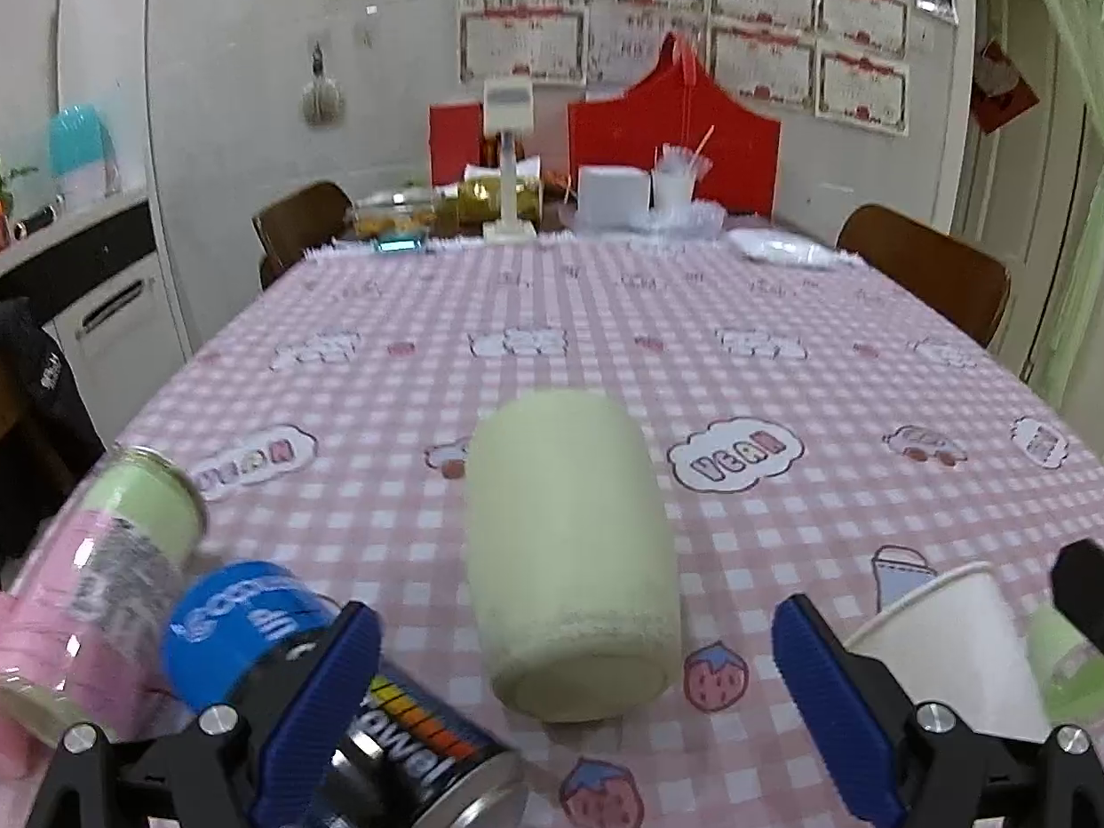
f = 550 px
Tell me the width of the pale green roll located at column 571, row 566 in the real world. Use centimeters. Roughly is fine. Return JSON.
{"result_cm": 7}
